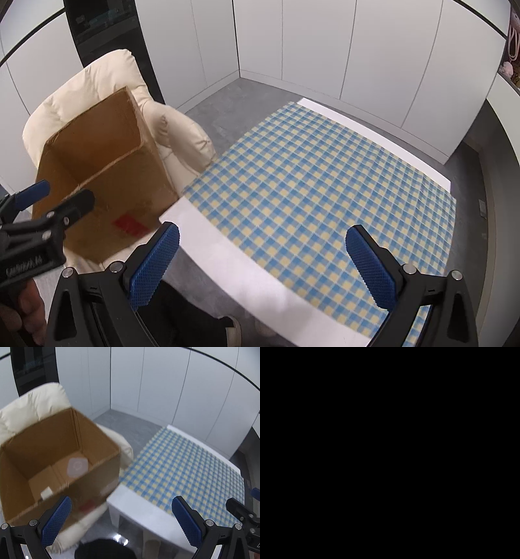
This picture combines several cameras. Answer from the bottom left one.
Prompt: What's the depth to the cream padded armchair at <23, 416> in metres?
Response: About 0.36m from the camera.

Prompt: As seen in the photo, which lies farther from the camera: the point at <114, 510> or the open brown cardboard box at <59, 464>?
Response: The open brown cardboard box at <59, 464> sits farther back.

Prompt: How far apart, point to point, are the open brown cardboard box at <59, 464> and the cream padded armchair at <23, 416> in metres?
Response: Approximately 0.30m.

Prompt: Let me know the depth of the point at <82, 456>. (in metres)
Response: It's about 0.50m away.

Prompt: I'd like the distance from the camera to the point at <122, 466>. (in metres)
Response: Its depth is about 0.47m.

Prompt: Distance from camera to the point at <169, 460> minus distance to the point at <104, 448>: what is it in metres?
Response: By about 0.14m.

